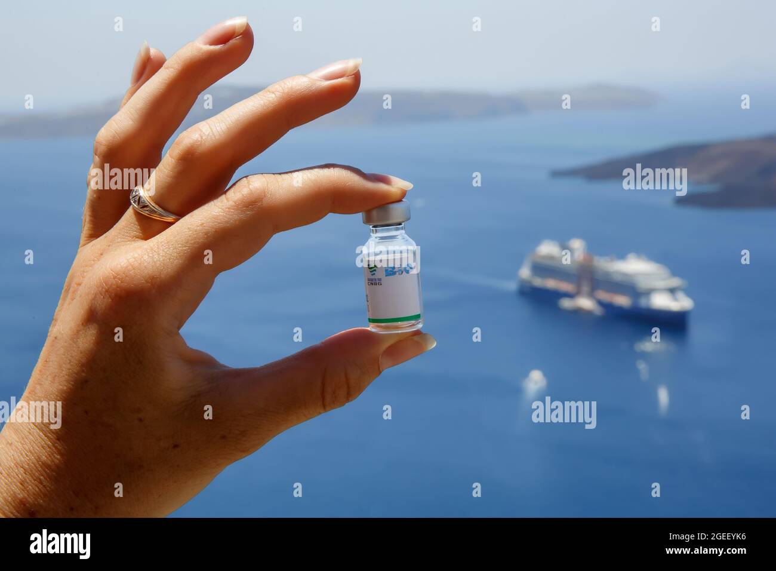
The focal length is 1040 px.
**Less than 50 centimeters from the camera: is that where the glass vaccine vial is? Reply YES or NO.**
YES.

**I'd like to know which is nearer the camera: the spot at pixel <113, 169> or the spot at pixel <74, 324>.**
The spot at pixel <74, 324>.

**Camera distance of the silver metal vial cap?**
28.4 centimeters.

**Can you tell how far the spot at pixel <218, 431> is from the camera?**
25.7 centimeters.

